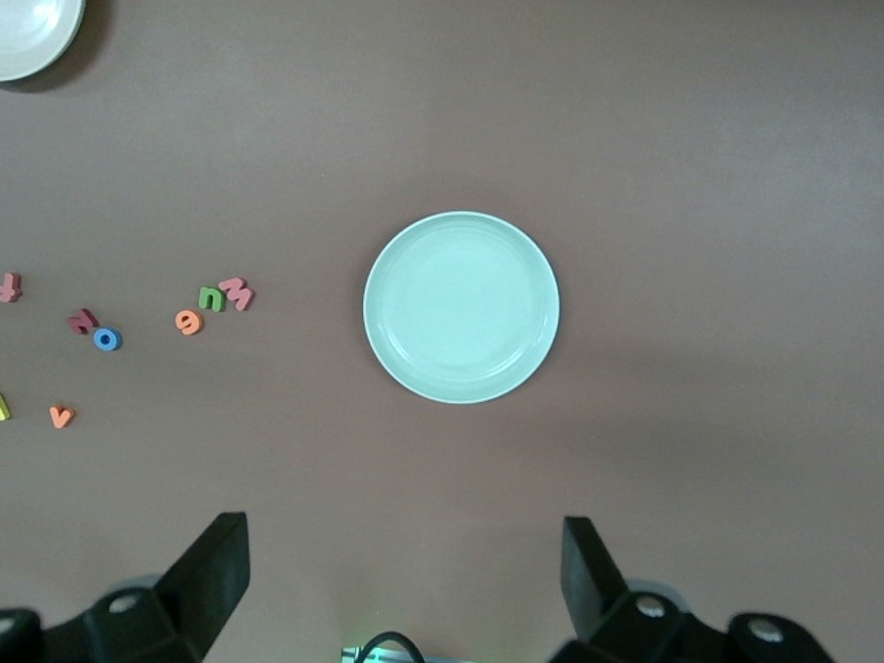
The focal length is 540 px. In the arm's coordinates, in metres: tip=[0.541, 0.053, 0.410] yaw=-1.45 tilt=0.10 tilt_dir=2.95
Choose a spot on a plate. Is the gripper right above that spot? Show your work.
Plate: at (462, 293)
Going straight down, the gripper lands at: (443, 308)
Offset right in the image ~ 0.019 m
Offset up in the image ~ 0.015 m
Image right, in the arm's axes = (cos(yaw), sin(yaw)) = (cos(-1.45), sin(-1.45)) = (0.121, -0.993)
Image up, in the arm's axes = (-sin(yaw), cos(yaw)) = (0.993, 0.121)
Move = offset right * image right + offset up * image up = 0.019 * (0.121, -0.993) + 0.015 * (0.993, 0.121) = (0.017, -0.017) m
Target = tip + move = (0.541, 0.053) + (0.017, -0.017) = (0.558, 0.036) m
Distance to move = sqrt(0.017**2 + (-0.017)**2) = 0.024 m
Lined up (within 0.02 m)? 0.024 >= 0.02, so no
